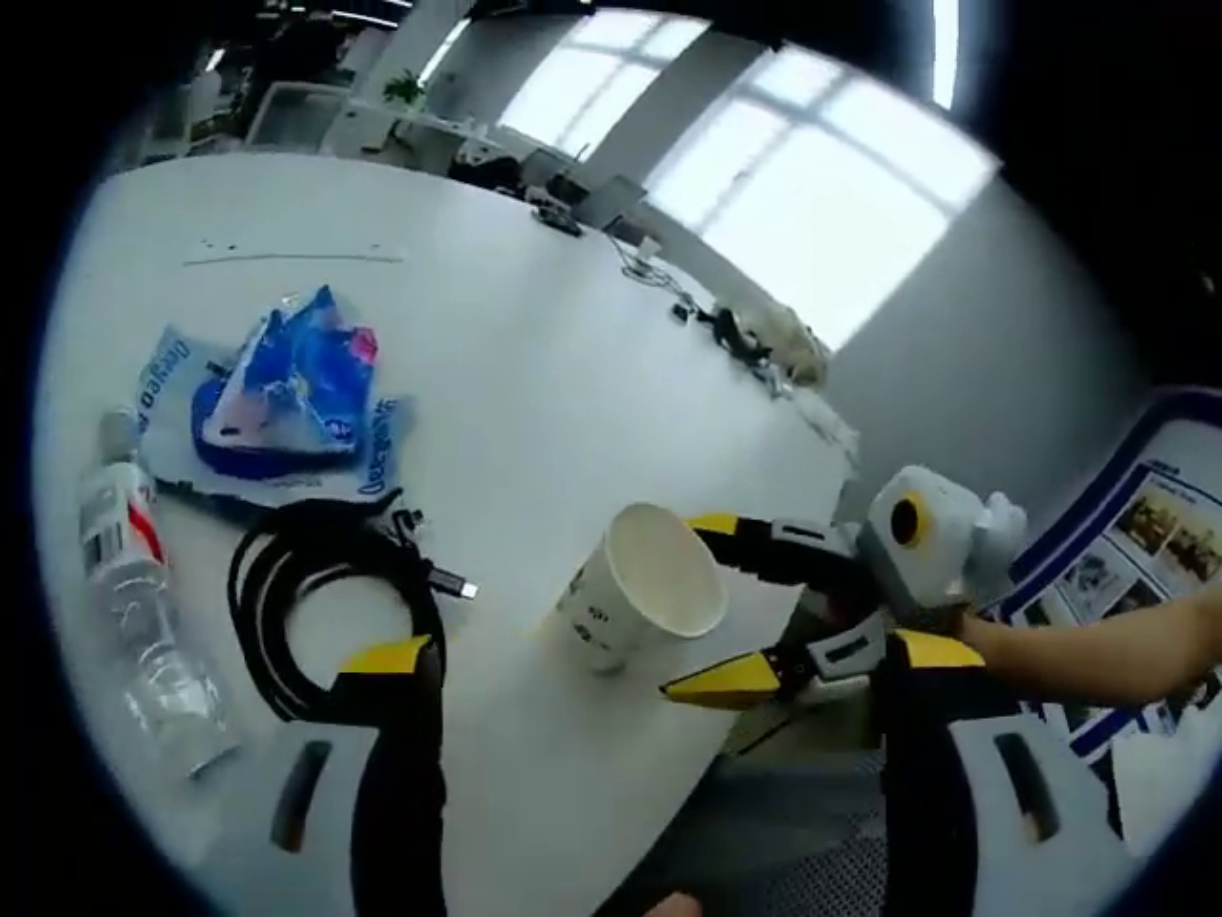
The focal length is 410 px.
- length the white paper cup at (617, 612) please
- 8.0 cm
